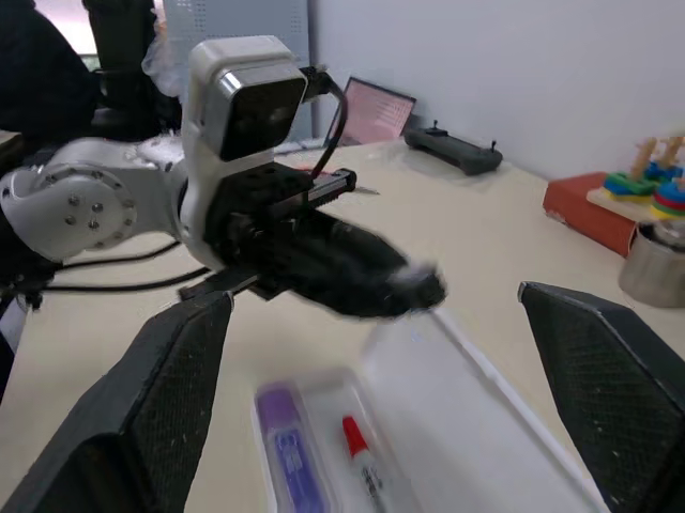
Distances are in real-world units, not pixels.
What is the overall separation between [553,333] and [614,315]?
0.055ft

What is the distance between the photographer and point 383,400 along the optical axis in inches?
12.73

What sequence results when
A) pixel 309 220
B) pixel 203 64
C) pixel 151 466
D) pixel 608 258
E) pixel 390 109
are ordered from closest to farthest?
pixel 151 466 → pixel 203 64 → pixel 309 220 → pixel 608 258 → pixel 390 109

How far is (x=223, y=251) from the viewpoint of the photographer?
8.13 inches

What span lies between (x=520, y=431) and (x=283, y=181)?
180 mm

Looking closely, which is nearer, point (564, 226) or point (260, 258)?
point (260, 258)

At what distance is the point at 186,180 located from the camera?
224mm

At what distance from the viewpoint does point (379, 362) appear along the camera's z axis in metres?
0.34

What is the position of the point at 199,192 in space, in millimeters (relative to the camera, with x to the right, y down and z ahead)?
(-64, -30, 198)

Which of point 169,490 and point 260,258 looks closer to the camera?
point 169,490

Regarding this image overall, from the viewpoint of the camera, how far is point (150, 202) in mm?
237

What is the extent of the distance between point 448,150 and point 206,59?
0.72 metres

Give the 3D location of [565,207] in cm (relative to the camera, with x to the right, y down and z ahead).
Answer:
(33.7, -7.1, 61.5)

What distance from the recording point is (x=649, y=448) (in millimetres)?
62

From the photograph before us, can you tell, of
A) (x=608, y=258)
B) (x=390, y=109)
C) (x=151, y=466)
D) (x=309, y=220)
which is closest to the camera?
(x=151, y=466)

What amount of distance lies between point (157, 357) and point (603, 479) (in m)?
0.08

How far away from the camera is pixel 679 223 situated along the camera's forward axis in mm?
460

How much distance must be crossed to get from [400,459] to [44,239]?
0.855 ft

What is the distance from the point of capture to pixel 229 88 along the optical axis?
0.16 m

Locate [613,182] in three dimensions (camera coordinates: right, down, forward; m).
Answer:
(0.368, -0.099, 0.553)

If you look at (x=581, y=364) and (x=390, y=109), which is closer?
(x=581, y=364)

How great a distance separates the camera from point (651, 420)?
0.06 meters

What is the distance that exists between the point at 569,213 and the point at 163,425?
66.2 cm
